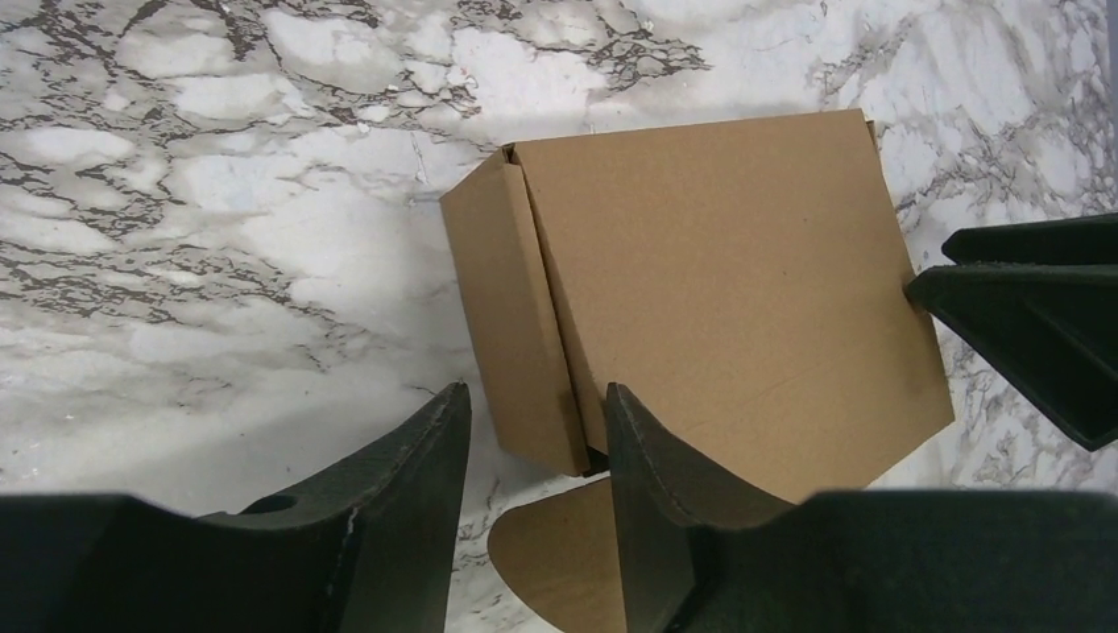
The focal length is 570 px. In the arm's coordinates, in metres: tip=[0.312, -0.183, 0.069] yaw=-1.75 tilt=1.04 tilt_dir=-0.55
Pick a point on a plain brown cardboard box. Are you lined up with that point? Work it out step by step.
Plain brown cardboard box: pixel (680, 256)
Where the gripper would land if lowered vertically: (456, 386)
Gap right in the image ≈ 0.048 m
Gap up in the image ≈ 0.041 m
Image right, in the arm's axes = (cos(yaw), sin(yaw)) = (cos(-1.75), sin(-1.75)) = (-0.178, -0.984)
Image up, in the arm's axes = (-sin(yaw), cos(yaw)) = (0.984, -0.178)
Move = gap right · image right + gap up · image up = 0.048 · (-0.178, -0.984) + 0.041 · (0.984, -0.178) = (0.032, -0.055) m
New position = tip + move = (0.312, -0.183) + (0.032, -0.055) = (0.344, -0.238) m
Distance to move = √(0.032² + (-0.055)²) = 0.064 m
Lined up (within 0.02 m)? 0.064 ≥ 0.02, so no
